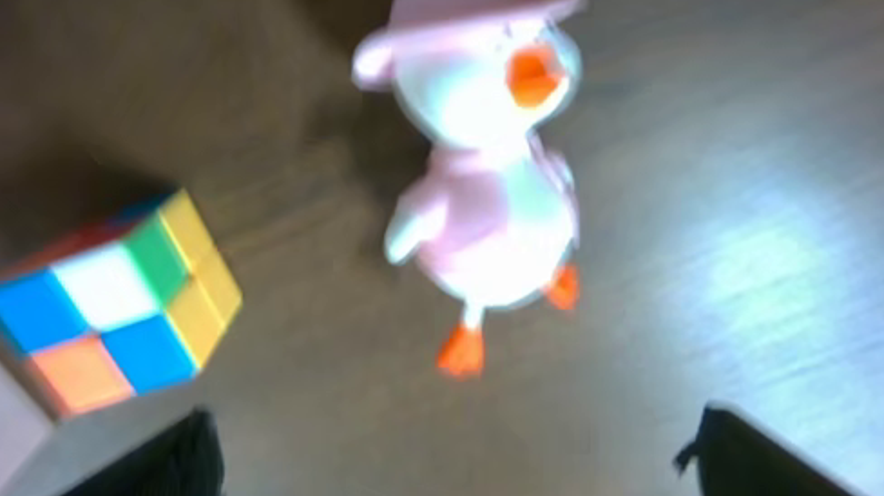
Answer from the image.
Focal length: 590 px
- If the toy duck stays put and the colour cube at 113,310 is nudged so they touch, which way is the colour cube at 113,310 nudged, right or left, as the camera sees it?
= right
- Which direction, left or right as seen in the image, should the toy duck be nudged to get it farther from the colour cube at 113,310?
= right
- Pulling a blind down over this picture from the top, which disappears first: the colour cube at 113,310 or the toy duck?
= the toy duck
